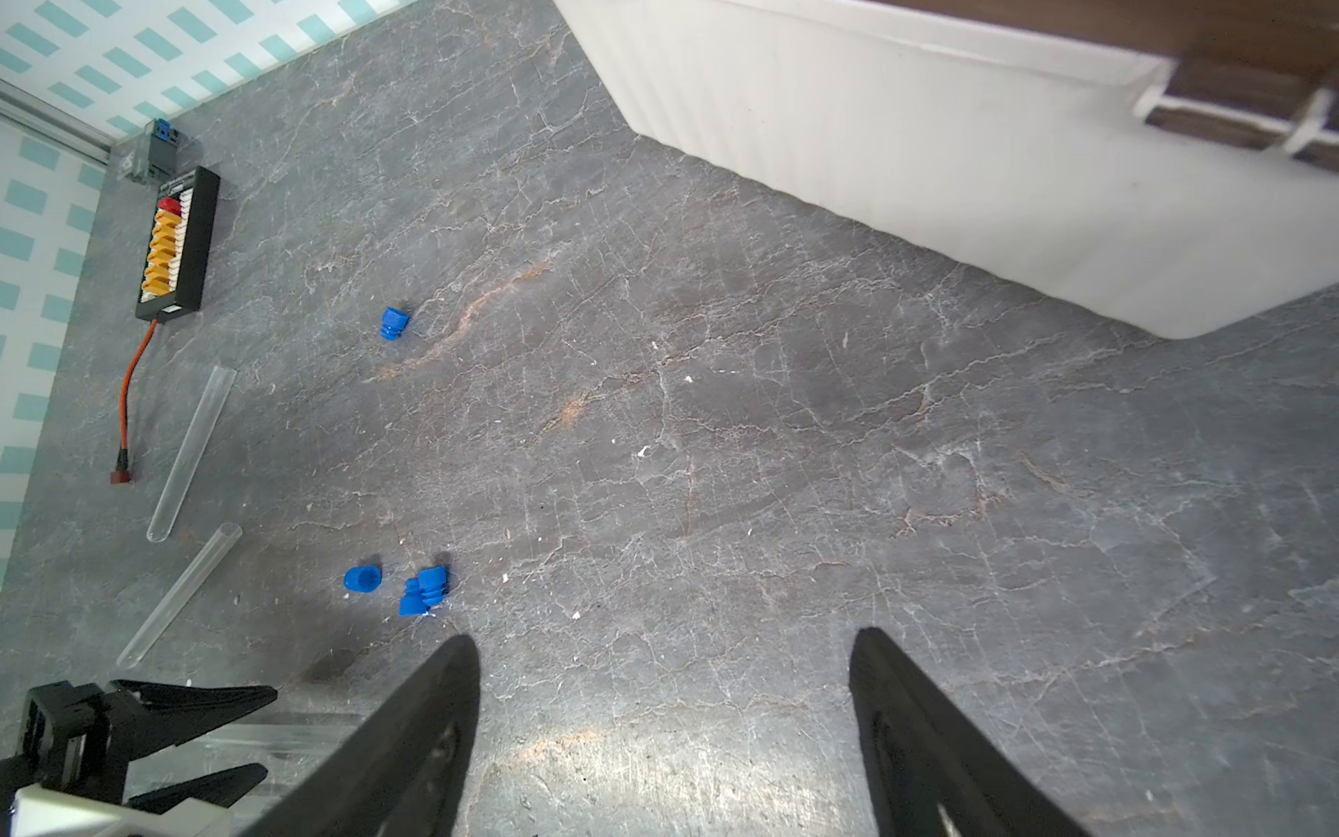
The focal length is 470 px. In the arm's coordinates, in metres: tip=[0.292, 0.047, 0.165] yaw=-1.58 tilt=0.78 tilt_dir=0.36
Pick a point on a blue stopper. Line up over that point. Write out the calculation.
Blue stopper: at (392, 321)
Going straight down, the gripper lands at: (763, 592)
Error right in the image ≈ -0.264 m
Error up in the image ≈ 0.168 m
Image right, in the arm's axes = (cos(yaw), sin(yaw)) = (cos(-1.58), sin(-1.58)) = (-0.009, -1.000)
Image up, in the arm's axes = (-sin(yaw), cos(yaw)) = (1.000, -0.009)
Move = error right · image right + error up · image up = -0.264 · (-0.009, -1.000) + 0.168 · (1.000, -0.009) = (0.170, 0.262) m
Target = tip + move = (0.292, 0.047) + (0.170, 0.262) = (0.462, 0.309) m
Length of the move = √(0.170² + 0.262²) = 0.312 m
Lined up to begin with (within 0.02 m)? 0.312 ≥ 0.02, so no
